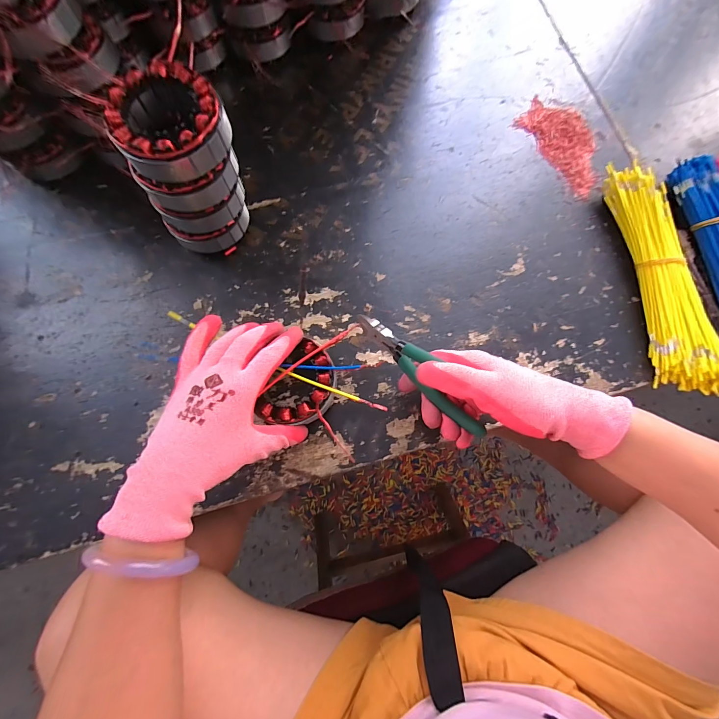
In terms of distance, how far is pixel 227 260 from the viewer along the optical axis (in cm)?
38.4

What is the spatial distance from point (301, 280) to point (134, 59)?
36.6cm

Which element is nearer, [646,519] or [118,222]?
[646,519]

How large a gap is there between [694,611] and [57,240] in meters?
0.76

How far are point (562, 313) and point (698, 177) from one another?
0.742ft

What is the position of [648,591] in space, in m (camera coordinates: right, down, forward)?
(0.282, 0.226, 0.318)

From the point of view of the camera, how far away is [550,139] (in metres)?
0.42

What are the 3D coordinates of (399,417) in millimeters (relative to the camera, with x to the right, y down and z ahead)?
(41, 59, 332)

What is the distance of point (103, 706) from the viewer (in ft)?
0.62

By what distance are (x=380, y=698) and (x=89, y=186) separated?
63.4cm

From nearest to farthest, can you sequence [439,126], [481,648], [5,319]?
1. [481,648]
2. [5,319]
3. [439,126]

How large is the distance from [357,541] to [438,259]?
0.72m

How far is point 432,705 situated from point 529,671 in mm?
99

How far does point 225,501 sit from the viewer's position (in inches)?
12.19

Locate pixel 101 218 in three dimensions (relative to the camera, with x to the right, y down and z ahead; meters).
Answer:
(-0.314, -0.171, 0.396)

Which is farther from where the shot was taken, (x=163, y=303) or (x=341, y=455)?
(x=163, y=303)

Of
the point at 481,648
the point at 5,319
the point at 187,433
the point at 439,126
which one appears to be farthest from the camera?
the point at 439,126

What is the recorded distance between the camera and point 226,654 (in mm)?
281

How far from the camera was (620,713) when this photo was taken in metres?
0.30

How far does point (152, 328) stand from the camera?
14.10 inches

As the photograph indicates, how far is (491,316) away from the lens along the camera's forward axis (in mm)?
362

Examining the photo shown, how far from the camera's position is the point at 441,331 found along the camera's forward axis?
0.36 m

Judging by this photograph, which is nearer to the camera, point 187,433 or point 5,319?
point 187,433
